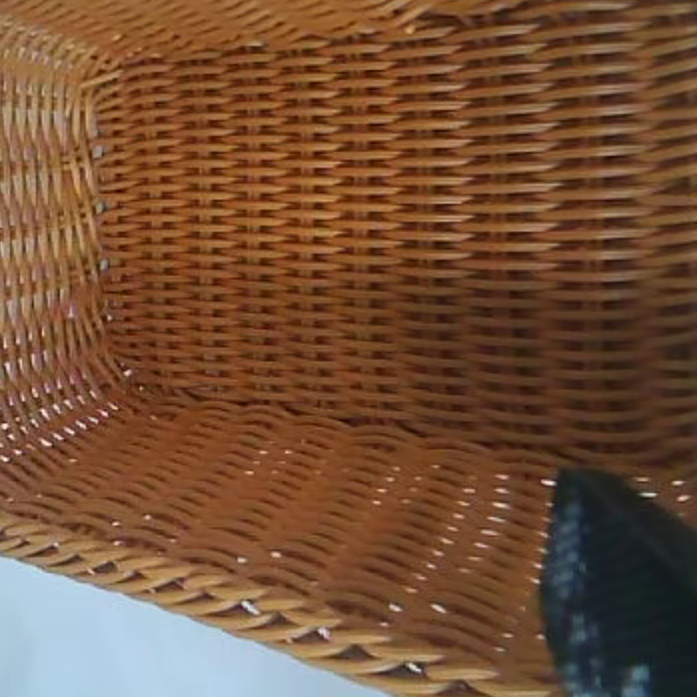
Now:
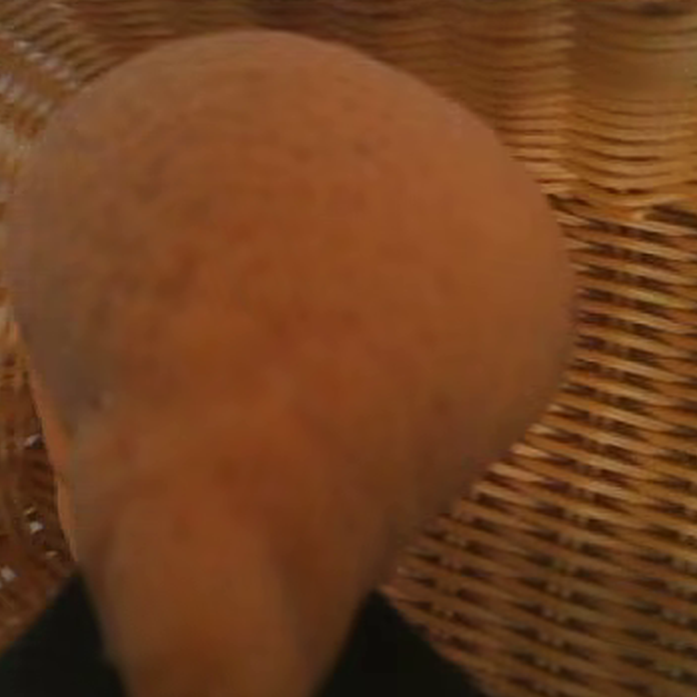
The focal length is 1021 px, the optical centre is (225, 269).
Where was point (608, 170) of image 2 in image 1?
[369, 5]
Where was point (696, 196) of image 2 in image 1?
[435, 3]
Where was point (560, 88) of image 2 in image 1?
out of view
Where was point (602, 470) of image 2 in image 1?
[435, 225]
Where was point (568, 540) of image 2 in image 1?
[425, 282]
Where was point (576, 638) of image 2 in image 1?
[440, 350]
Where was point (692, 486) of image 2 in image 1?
[492, 219]
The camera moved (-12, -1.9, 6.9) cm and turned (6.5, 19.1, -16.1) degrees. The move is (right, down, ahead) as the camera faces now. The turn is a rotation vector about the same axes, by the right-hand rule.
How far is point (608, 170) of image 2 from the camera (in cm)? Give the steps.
Match in image 1: (369, 5)
Lens distortion: small
With the camera's turn undone = (369, 5) rotated by (-6.5, -19.1, 16.1) degrees = (81, 127)
Parallax in x = 81 - 608 = -527 px
Pixels from centre = 81 - 225 = -144 px
Depth = (focal length * move right - pixels from centre * move ahead) / parallax = (1021 * (-12) - (-144) * 6.9) / (-527) = (-12252 - (-993.6)) / (-527) = -11258.4 / (-527) = 21.4 cm
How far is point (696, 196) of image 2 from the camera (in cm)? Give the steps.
Match in image 1: (435, 3)
Lens distortion: too large to triangulate
Estimated depth ≈ 21.4 cm
